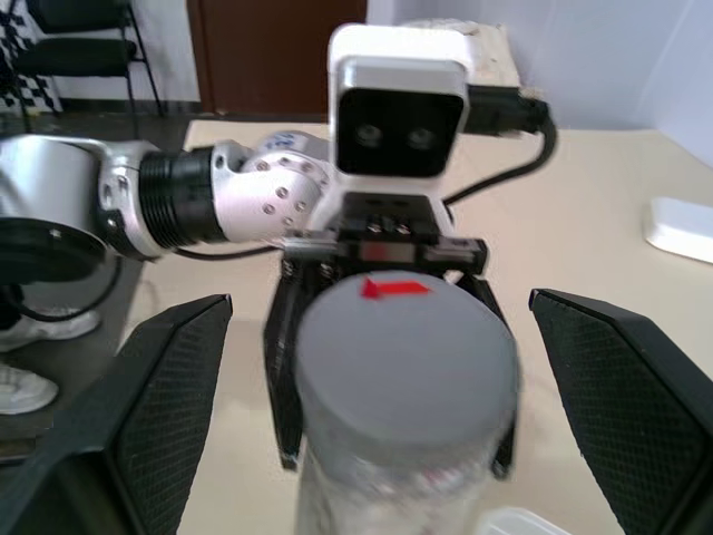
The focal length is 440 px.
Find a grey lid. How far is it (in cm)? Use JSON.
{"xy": [409, 370], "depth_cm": 8.6}
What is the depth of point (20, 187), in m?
0.22
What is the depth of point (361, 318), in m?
0.10
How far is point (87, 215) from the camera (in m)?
0.24
